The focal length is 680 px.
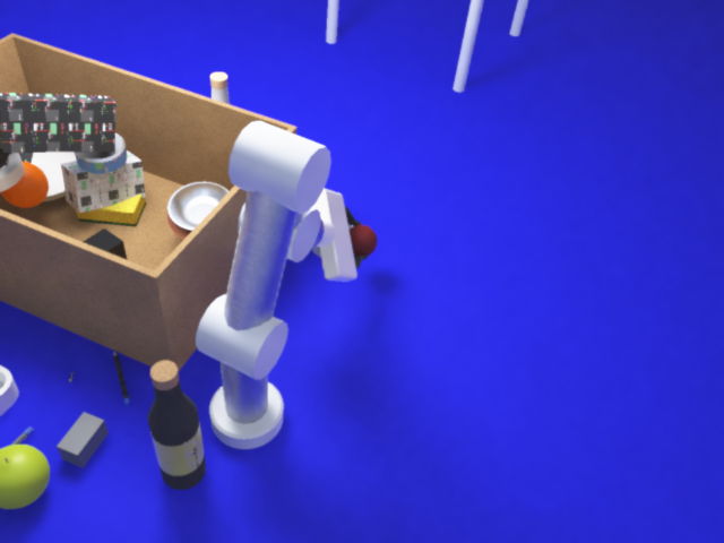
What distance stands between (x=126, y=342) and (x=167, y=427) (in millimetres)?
266

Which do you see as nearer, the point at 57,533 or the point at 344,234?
the point at 57,533

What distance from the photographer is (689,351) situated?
1.176 metres

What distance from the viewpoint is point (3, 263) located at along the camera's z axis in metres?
1.032

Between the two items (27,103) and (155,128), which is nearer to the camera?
(27,103)

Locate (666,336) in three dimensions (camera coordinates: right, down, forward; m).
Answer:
(0.533, 0.114, 1.195)

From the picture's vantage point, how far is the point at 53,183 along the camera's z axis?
132.3 cm

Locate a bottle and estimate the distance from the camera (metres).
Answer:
(175,430), 0.823 metres

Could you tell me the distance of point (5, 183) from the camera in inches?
44.11

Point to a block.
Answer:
(83, 439)

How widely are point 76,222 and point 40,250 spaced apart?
309 mm

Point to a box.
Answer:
(102, 186)

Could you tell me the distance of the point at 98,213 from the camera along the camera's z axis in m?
1.244

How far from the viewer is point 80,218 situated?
4.129ft

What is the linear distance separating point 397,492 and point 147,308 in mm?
431

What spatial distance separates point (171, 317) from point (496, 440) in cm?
50.9

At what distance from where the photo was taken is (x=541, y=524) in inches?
36.78

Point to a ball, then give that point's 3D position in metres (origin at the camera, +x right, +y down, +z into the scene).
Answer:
[362, 240], at (0.001, -0.052, 1.147)

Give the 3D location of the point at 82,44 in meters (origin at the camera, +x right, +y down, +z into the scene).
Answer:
(-0.699, -0.566, 1.705)

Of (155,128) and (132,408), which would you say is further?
(155,128)

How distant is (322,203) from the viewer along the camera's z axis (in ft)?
3.502
